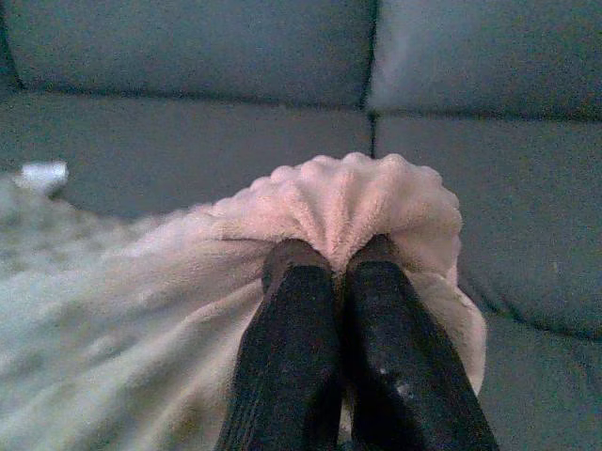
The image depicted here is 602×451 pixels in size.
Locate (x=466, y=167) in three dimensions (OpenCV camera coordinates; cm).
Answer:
(18.5, -5.9, 42.3)

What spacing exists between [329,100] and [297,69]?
60mm

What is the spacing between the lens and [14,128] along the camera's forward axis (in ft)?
1.596

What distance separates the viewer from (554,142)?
45.8 centimetres

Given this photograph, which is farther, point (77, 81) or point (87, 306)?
point (77, 81)

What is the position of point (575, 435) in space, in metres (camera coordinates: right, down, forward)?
(0.171, 0.134, 0.236)

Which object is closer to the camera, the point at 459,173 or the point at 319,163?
the point at 319,163

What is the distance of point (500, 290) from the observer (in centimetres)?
30.6

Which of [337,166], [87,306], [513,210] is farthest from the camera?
[513,210]

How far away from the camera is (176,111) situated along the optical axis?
51.4cm

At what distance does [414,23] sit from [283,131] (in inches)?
8.44

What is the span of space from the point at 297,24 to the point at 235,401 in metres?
0.521

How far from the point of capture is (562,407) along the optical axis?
0.811ft

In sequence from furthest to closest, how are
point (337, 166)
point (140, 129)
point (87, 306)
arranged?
point (140, 129)
point (337, 166)
point (87, 306)

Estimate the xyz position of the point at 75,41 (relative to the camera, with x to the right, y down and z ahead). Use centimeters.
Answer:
(-31.0, -24.7, 52.0)

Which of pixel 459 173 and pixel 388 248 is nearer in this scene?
pixel 388 248

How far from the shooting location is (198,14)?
49.1 cm

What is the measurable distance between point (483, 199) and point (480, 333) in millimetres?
315

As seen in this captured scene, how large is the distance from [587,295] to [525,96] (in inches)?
11.62

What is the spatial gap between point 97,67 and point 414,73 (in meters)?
0.435

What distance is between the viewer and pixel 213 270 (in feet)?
0.349

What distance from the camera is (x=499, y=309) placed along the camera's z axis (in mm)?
299

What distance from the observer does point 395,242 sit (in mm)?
102
